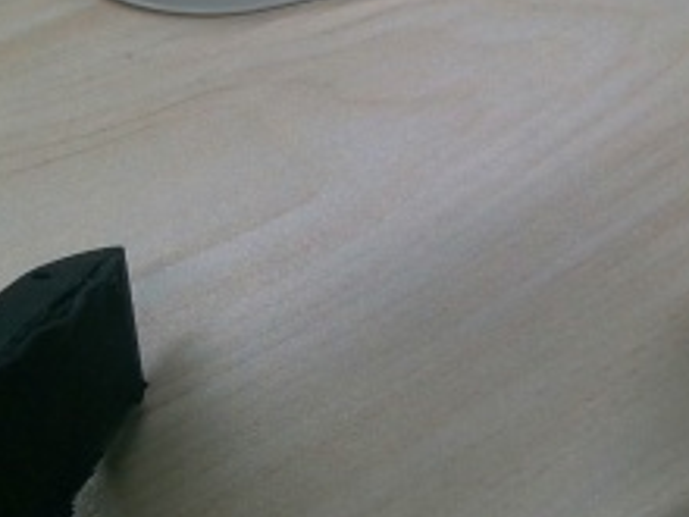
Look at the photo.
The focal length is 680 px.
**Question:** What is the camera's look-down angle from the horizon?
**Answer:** roughly 64 deg

